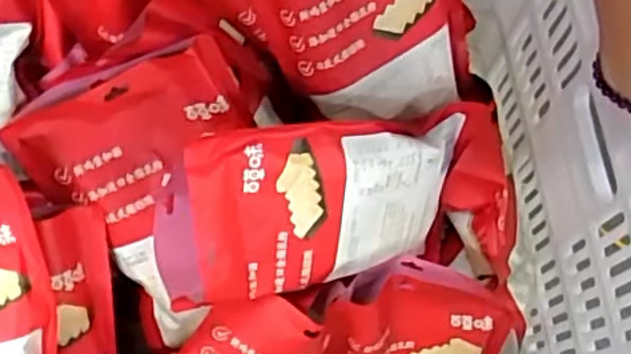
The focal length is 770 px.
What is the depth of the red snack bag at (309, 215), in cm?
64.4
